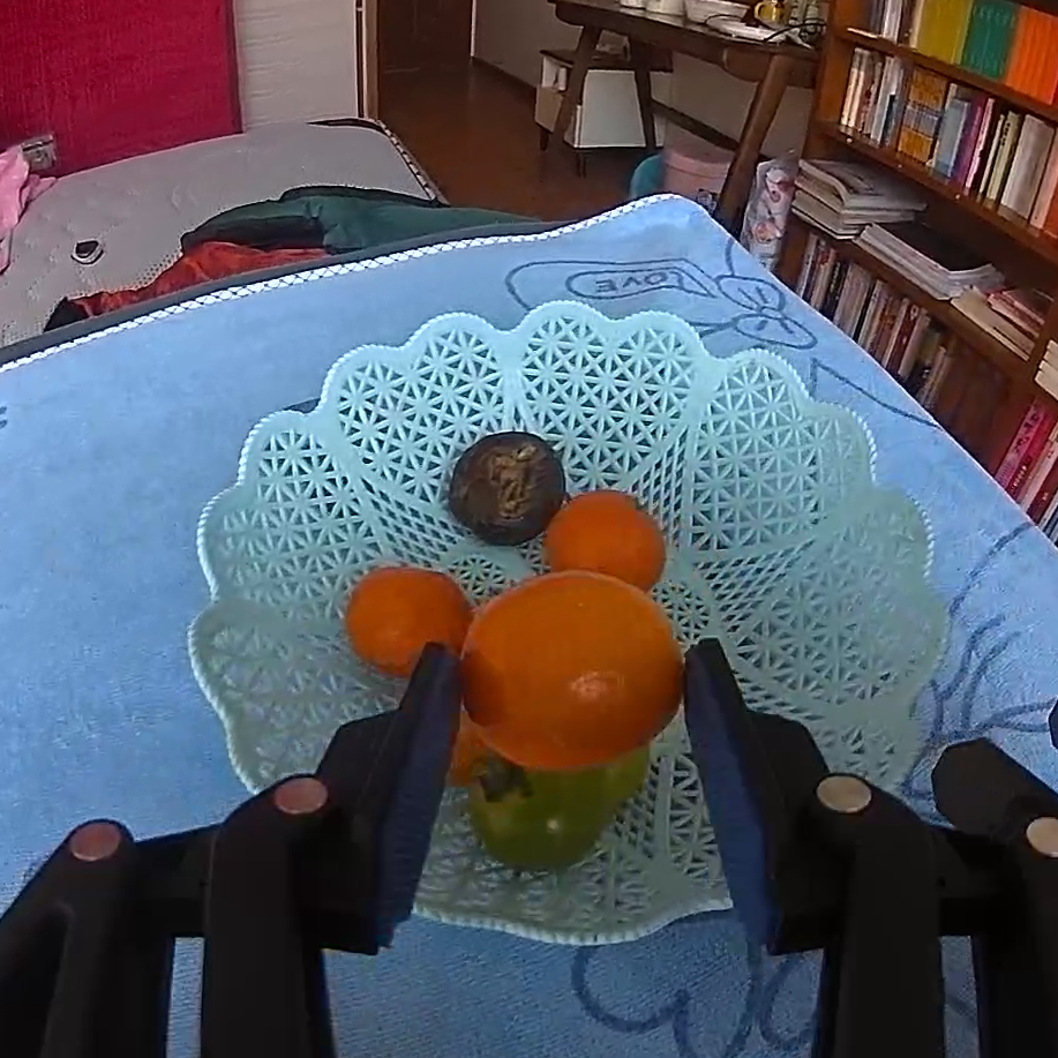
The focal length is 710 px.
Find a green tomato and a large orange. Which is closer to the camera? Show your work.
Green tomato: at (537, 823), depth ≈ 14.8 cm
Large orange: at (569, 661), depth ≈ 11.2 cm
Depths: 11.2 < 14.8
Answer: large orange
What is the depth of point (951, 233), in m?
1.502
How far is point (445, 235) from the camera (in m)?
0.449
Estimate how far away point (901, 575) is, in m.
0.198
